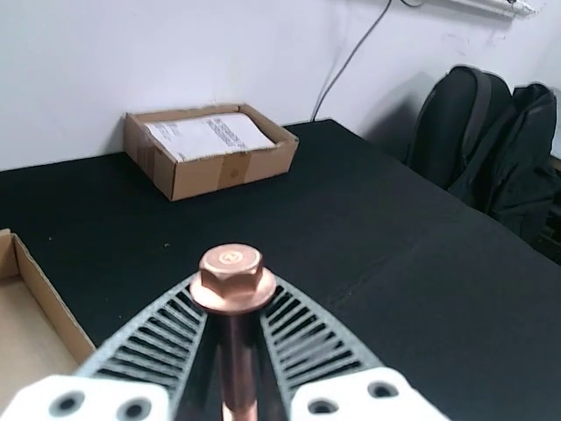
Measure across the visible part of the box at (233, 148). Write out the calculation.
True size ≈ 23.0 cm
Edges: (133, 159), (297, 142)
Size in the image = √((297 - 133)² + (159 - 142)²) = 165 px
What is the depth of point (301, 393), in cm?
7.5
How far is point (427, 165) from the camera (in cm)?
89.3
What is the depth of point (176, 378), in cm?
8.3
